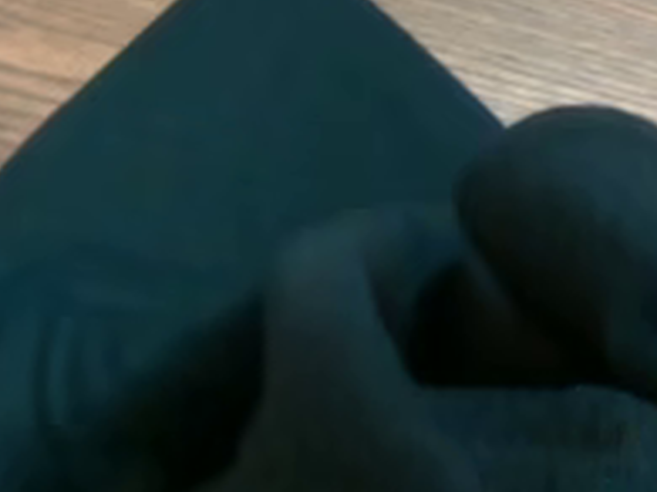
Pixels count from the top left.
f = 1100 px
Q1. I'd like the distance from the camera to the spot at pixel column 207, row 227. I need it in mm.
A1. Around 424 mm

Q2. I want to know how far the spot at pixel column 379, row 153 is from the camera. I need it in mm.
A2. Around 433 mm

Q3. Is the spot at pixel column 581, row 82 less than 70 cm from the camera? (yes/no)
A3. Yes

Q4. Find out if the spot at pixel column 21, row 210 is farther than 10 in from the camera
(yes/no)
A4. Yes

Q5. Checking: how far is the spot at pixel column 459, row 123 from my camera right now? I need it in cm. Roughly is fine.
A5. Around 44 cm

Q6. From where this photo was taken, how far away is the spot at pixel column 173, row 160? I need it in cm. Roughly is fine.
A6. Around 43 cm

